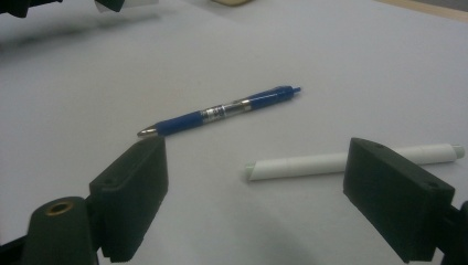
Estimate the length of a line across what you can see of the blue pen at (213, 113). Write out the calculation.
Real size ≈ 14.8 cm
Opposite edges: (138, 136), (299, 88)
Size in the image = √((299 − 138)² + (136 − 88)²) = 168 px
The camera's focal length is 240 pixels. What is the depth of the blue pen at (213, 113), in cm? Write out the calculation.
Distance = focal length × real size / size in the image = 240 × 14.8 / 168 = 21.1 cm
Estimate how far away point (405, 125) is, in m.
0.19
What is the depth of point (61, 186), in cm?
17.4
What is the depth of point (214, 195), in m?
0.16
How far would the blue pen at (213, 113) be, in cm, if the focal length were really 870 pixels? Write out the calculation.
Distance = focal length × real size / size in the image = 870 × 14.8 / 168 = 76.6 cm
